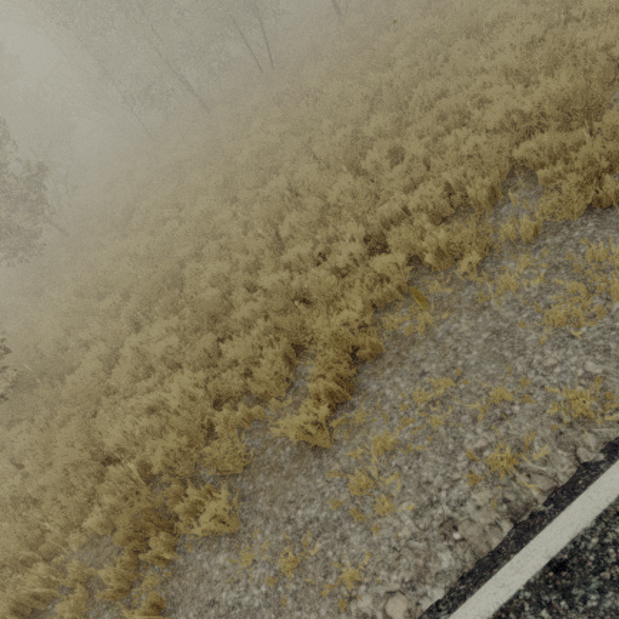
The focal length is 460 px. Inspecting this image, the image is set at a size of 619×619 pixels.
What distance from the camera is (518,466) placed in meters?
3.53

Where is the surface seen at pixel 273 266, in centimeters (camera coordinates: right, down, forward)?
(-59, -68, 775)

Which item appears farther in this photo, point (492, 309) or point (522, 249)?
point (522, 249)

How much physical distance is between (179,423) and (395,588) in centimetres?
339

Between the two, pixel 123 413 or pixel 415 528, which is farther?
pixel 123 413

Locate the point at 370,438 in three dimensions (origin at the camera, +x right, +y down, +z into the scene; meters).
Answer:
(0.59, 1.23, 4.23)

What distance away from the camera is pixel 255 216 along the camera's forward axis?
9727 millimetres

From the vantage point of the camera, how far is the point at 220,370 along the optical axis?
7.05 meters

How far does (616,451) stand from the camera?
315 cm

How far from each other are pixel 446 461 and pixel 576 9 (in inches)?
339

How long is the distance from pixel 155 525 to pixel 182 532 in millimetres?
308

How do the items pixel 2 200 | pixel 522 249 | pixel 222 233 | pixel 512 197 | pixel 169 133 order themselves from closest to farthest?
pixel 522 249
pixel 512 197
pixel 222 233
pixel 2 200
pixel 169 133

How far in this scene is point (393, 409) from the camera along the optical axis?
15.0 feet

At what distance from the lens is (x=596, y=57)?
24.2 ft

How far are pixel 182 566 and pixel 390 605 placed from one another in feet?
7.68

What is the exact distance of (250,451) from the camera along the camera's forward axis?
15.7 ft

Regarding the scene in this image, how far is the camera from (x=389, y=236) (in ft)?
22.6

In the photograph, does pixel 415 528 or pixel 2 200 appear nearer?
pixel 415 528

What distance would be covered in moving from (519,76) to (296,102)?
8000mm

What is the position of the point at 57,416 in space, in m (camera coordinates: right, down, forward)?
(-4.36, 1.89, 7.93)

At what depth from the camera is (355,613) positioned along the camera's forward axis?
333 centimetres

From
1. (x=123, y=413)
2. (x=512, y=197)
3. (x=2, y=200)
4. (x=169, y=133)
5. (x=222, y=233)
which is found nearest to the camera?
(x=512, y=197)

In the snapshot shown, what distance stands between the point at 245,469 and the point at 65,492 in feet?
9.17
